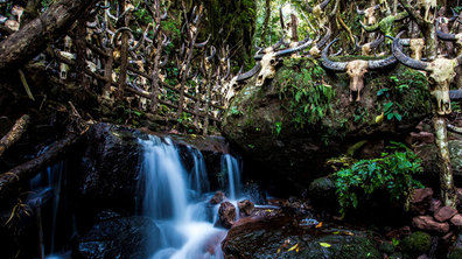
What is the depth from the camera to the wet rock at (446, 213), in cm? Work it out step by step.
Edges: (435, 220), (453, 208)
Real size across the line of sight ≈ 36.1 cm
Size in pixels = √((453 − 435)² + (220 − 208)²) = 22 px
Focal length ≈ 230 px
Depth = focal length × real size ÷ size in pixels = 230 × 36.1 ÷ 22 = 377.4 cm
